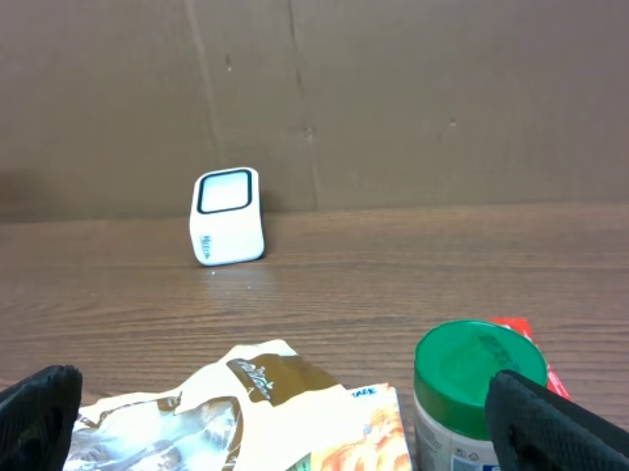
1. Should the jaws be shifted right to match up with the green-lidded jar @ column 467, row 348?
yes
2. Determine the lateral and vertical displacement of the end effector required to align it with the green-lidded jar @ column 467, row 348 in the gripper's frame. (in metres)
right 0.097 and down 0.080
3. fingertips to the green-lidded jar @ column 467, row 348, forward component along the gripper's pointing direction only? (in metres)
0.111
